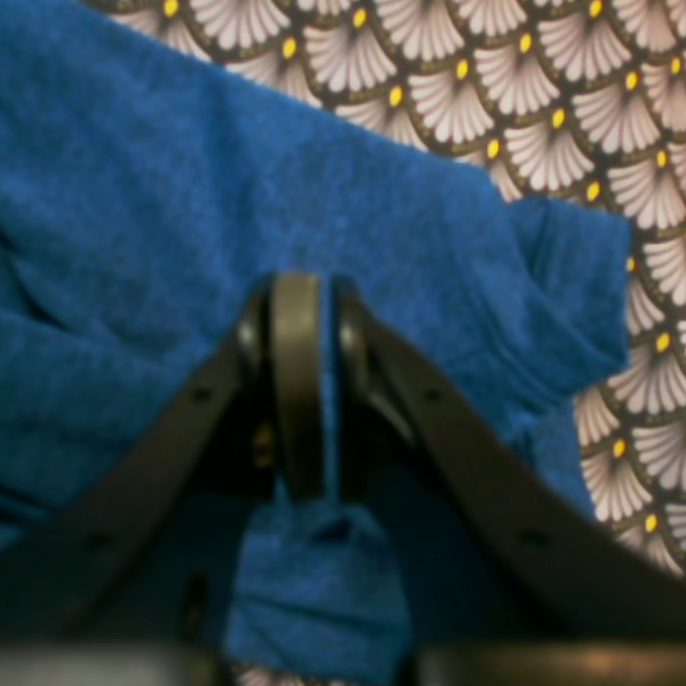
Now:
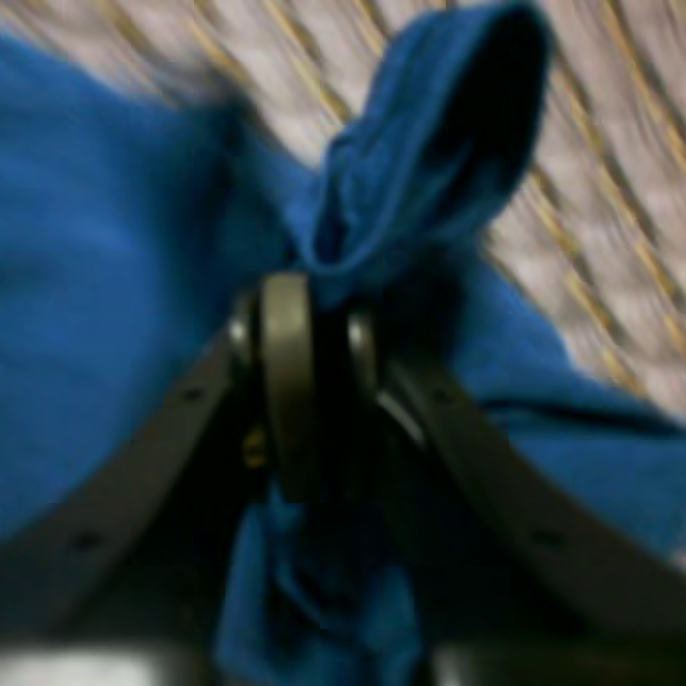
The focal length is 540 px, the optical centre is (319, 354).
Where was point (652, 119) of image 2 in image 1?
out of view
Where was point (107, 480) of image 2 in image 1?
on the gripper
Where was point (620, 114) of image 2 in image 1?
out of view
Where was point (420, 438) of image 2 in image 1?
on the gripper
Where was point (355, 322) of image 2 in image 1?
on the gripper
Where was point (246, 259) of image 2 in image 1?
out of view
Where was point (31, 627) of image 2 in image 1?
on the gripper
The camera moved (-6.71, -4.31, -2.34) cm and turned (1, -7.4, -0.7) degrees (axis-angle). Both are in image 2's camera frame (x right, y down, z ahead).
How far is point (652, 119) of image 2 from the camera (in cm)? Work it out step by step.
Same point in image 1: out of view, so can't triangulate
Depth by eye ~ 19.4 cm
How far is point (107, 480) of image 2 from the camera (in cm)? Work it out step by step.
Same point in image 1: it moves with the camera, so can't triangulate
Depth by eye ~ 6.8 cm
